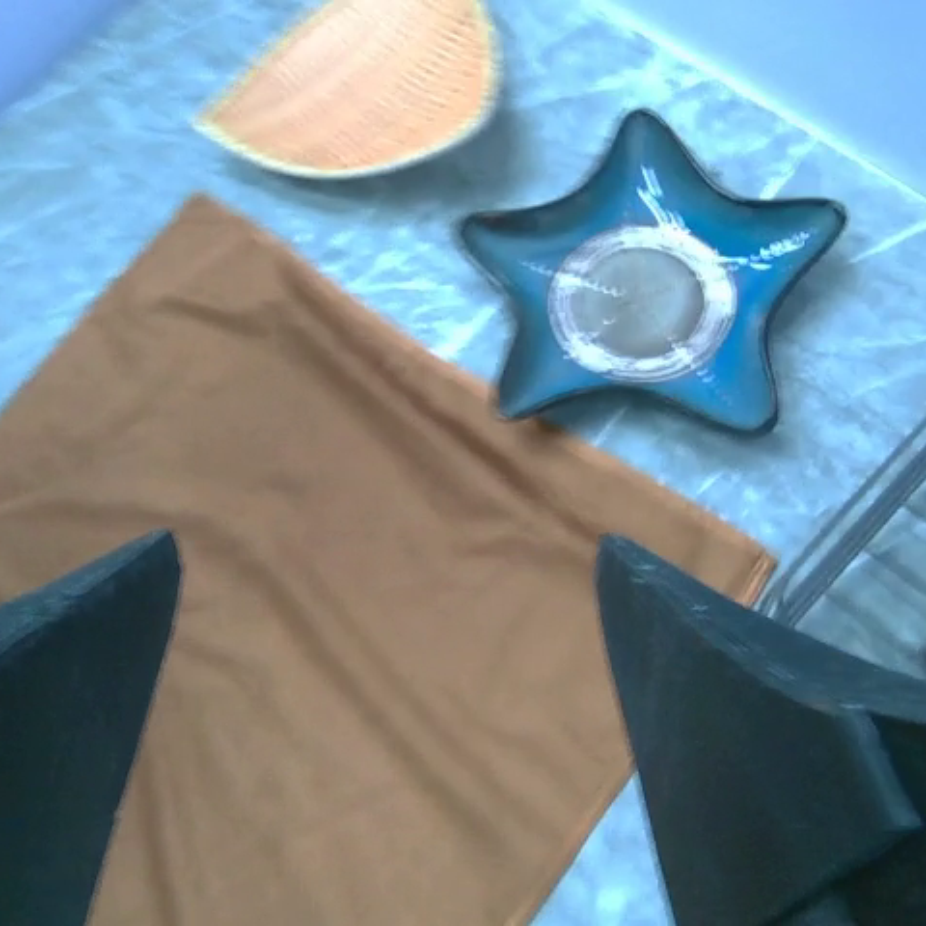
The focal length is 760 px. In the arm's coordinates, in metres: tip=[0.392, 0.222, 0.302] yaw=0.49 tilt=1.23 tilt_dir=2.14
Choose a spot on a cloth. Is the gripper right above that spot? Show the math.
Cloth: pixel (384, 741)
Where the gripper would land: (528, 667)
Offset right in the image: about -0.082 m
Offset up in the image: about -0.038 m
Image right, in the arm's axes = (cos(yaw), sin(yaw)) = (cos(0.49), sin(0.49)) = (0.882, 0.471)
Image up, in the arm's axes = (-sin(yaw), cos(yaw)) = (-0.471, 0.882)
Move = offset right * image right + offset up * image up = -0.082 * (0.882, 0.471) + (-0.038) * (-0.471, 0.882) = (-0.054, -0.072) m
New position = tip + move = (0.392, 0.222) + (-0.054, -0.072) = (0.338, 0.150) m
Distance to move = sqrt((-0.054)^2 + (-0.072)^2) = 0.090 m
Lined up (within 0.02 m)? 0.090 >= 0.02, so no
